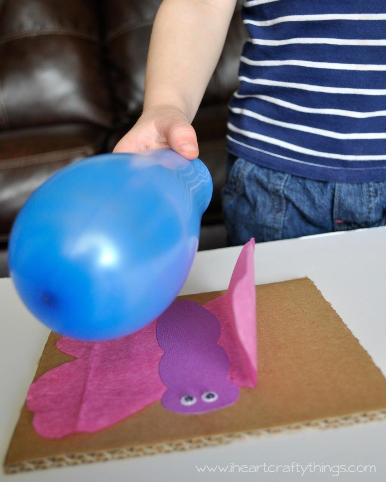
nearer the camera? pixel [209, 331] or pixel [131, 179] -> Pixel [131, 179] sits closer.
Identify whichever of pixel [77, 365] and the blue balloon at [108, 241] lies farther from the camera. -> The farther one is pixel [77, 365].
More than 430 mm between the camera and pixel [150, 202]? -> Yes.
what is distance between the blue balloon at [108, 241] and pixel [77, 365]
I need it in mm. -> It's about 195 mm.
